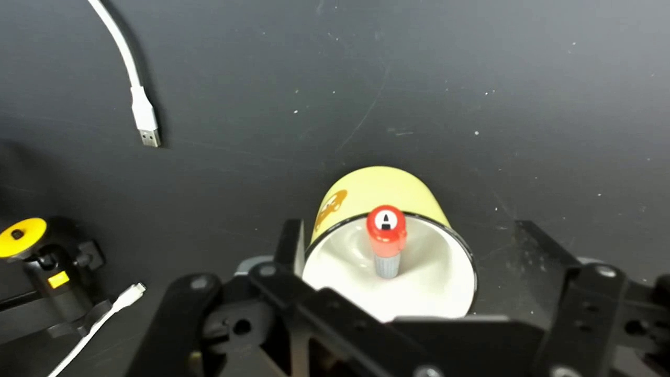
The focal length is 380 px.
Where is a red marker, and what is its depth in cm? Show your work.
Position in the image: (387, 225)
Opposite edges: (371, 245), (406, 237)
Size in the image = √((406 − 371)² + (245 − 237)²) = 36 px
Actual size ≈ 1.7 cm
Distance = focal length × actual size ÷ size in the image = 380 × 1.7 ÷ 36 = 17.9 cm
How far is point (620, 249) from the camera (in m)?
0.287
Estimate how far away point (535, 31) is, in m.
0.230
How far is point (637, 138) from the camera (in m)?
0.253
